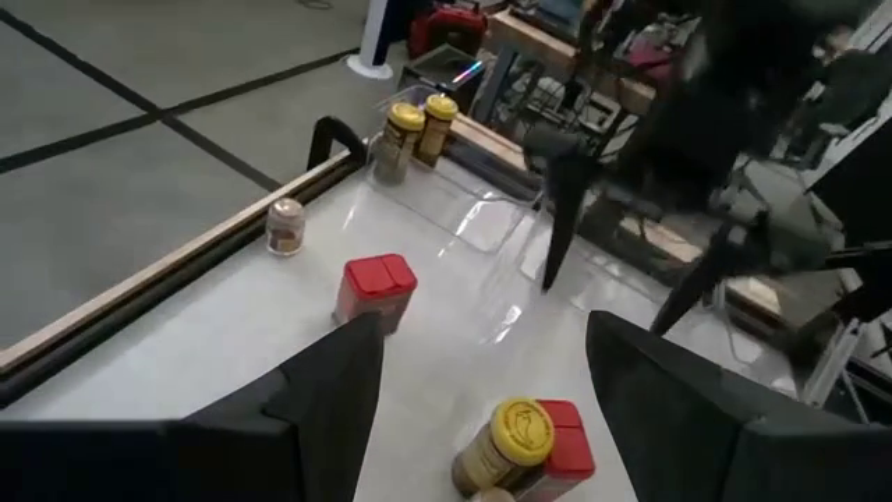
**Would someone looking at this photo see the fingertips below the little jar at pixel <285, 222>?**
Yes.

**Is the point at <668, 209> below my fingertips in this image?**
No.

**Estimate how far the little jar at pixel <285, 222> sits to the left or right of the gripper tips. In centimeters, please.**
The left/right displacement of the little jar at pixel <285, 222> relative to the tool tip is 19.0 cm to the left.

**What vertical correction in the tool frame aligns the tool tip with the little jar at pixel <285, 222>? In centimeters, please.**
The gripper's vertical error to the little jar at pixel <285, 222>, expressed in its own frame, is 7.9 cm down.

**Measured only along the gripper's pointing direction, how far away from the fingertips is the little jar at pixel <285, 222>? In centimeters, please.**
In the gripper's forward direction, the gap from the tips to the little jar at pixel <285, 222> measures 37.7 cm.

